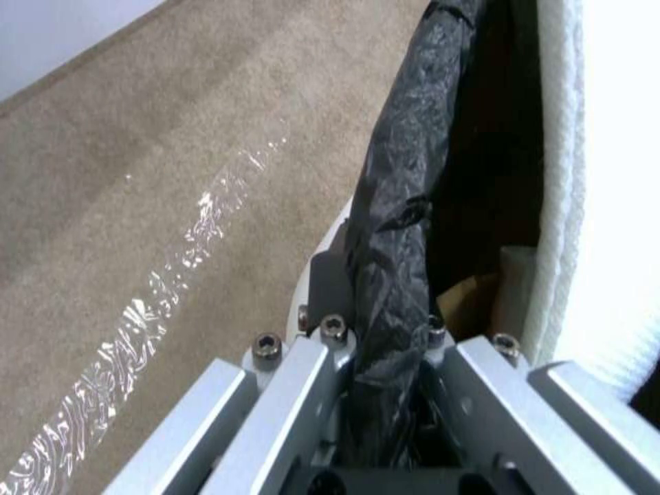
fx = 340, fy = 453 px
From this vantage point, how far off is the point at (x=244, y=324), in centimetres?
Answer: Estimated at 40.7 centimetres.
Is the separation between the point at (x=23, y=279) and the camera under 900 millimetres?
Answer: yes
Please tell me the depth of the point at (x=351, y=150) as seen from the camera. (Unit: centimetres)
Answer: Somewhere near 57.7 centimetres.
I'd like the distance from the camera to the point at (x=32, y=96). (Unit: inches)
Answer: The point at (x=32, y=96) sits about 16.4 inches away.
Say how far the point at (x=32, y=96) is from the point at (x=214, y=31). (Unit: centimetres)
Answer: I get 26.4 centimetres.
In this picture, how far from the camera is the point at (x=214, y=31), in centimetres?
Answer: Maybe 56.5 centimetres.
